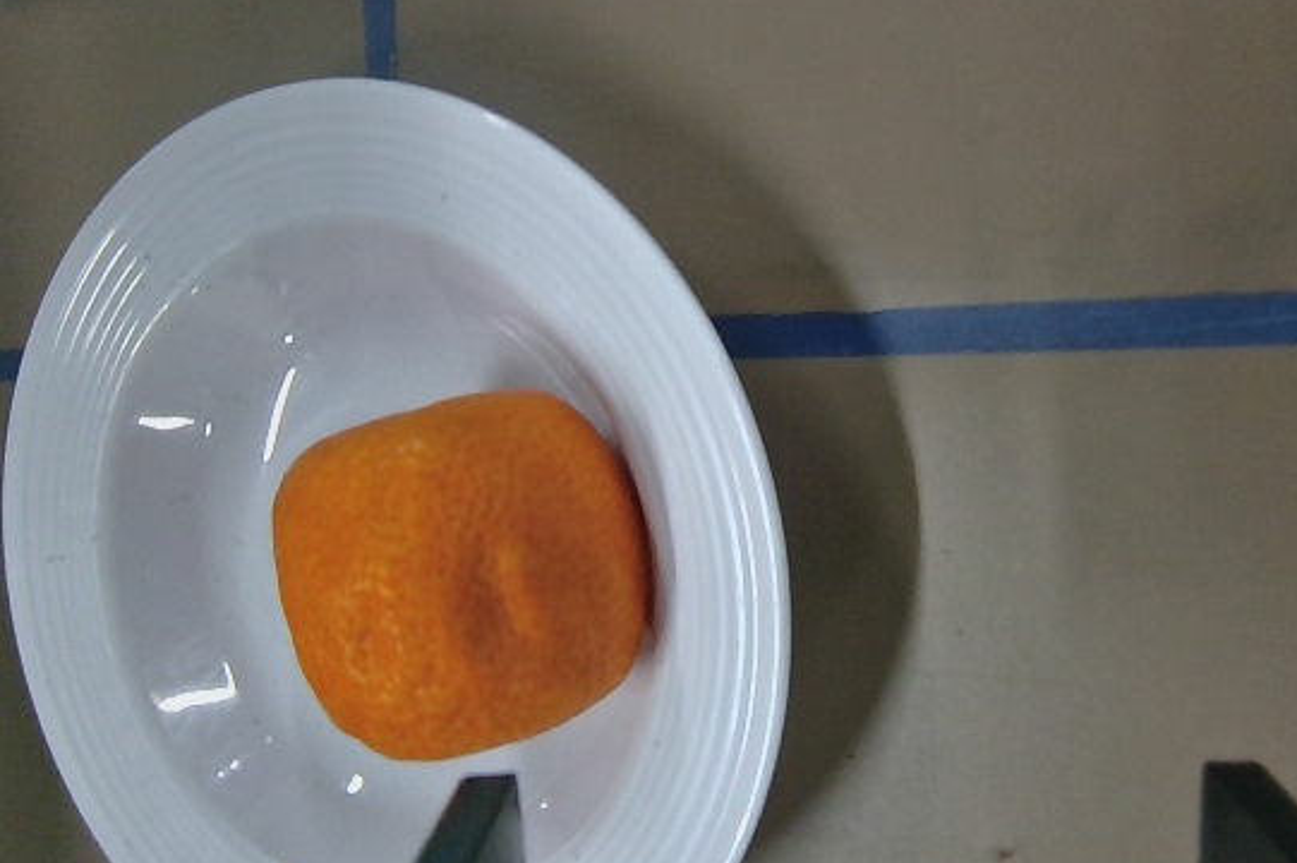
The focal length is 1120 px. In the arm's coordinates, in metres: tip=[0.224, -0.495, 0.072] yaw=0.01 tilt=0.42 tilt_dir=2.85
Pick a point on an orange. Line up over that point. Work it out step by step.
Orange: at (461, 545)
Spot straight below the gripper: (974, 672)
Gap right in the picture ≈ -0.076 m
Gap up in the picture ≈ 0.032 m
Picture right, in the arm's axes = (cos(yaw), sin(yaw)) = (cos(0.01), sin(0.01)) = (1.000, 0.010)
Picture up, in the arm's axes = (-sin(yaw), cos(yaw)) = (-0.010, 1.000)
Move = gap right * picture right + gap up * picture up = -0.076 * (1.000, 0.010) + 0.032 * (-0.010, 1.000) = (-0.076, 0.031) m
Goal = tip + move = (0.224, -0.495) + (-0.076, 0.031) = (0.148, -0.464) m
Length of the move = sqrt((-0.076)^2 + 0.031^2) = 0.082 m
Lined up before moving (within 0.02 m)? 0.082 >= 0.02, so no
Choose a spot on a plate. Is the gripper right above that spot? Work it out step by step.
Plate: at (339, 252)
Spot straight below the gripper: (974, 672)
Gap right in the picture ≈ -0.139 m
Gap up in the picture ≈ 0.093 m
Picture right, in the arm's axes = (cos(yaw), sin(yaw)) = (cos(0.01), sin(0.01)) = (1.000, 0.010)
Picture up, in the arm's axes = (-sin(yaw), cos(yaw)) = (-0.010, 1.000)
Move = gap right * picture right + gap up * picture up = -0.139 * (1.000, 0.010) + 0.093 * (-0.010, 1.000) = (-0.140, 0.092) m
Goal = tip + move = (0.224, -0.495) + (-0.140, 0.092) = (0.084, -0.403) m
Length of the move = sqrt((-0.140)^2 + 0.092^2) = 0.168 m
Lined up (within 0.02 m)? 0.168 >= 0.02, so no
